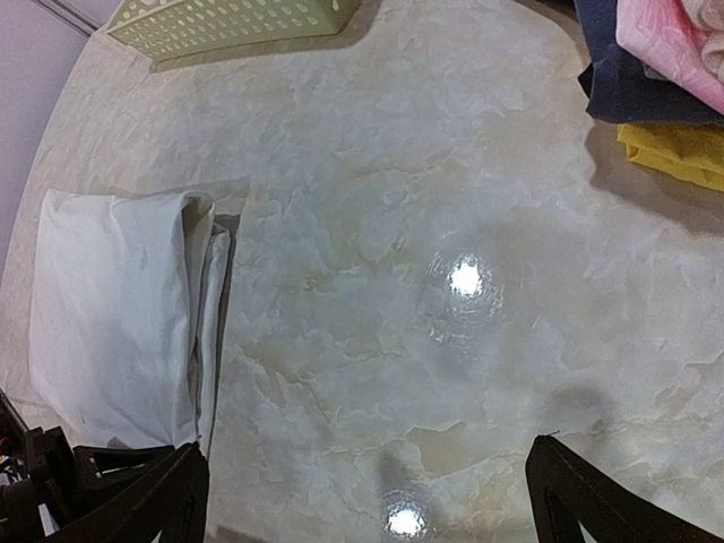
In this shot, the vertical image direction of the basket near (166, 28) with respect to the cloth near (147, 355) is up.
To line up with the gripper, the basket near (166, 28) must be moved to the right in this image.
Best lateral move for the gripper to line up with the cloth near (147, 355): left.
